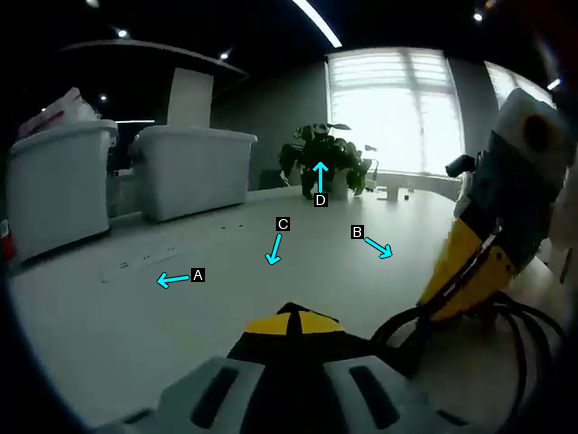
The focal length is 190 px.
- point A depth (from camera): 15.2 centimetres
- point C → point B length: 14.5 centimetres
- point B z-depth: 21.7 centimetres
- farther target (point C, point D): Point D
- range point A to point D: 66.7 centimetres
